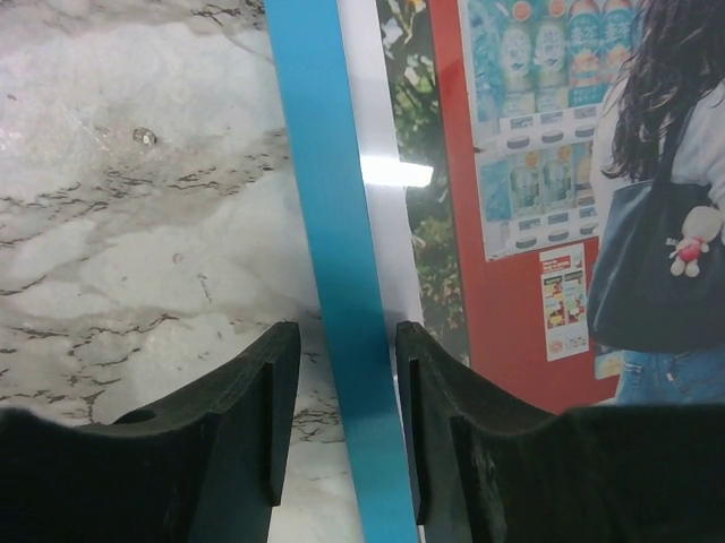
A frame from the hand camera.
Tell me the distance from the viewpoint to pixel (x=194, y=417). Report lengths in inches. Say it as you would aloud.
=> three inches
How big is the depth gap between pixel (x=347, y=459) and pixel (x=465, y=188)? Report lengths in inches. Say it as you would aloud.
=> one inch
Would you say pixel (x=393, y=363) sits under 2.9 inches away from the camera?
=> no
Based on this photo, what's the distance between pixel (x=194, y=417) and pixel (x=337, y=216)? Report lengths in inches. Say it as you would aloud.
=> three inches
How far off is pixel (x=262, y=114) from whoever took this picture? Report lengths in inches. Say it as you would aloud.
=> six inches
What's the depth to pixel (x=280, y=191)? Report lengths in inches. Say it as you would aloud.
=> six inches
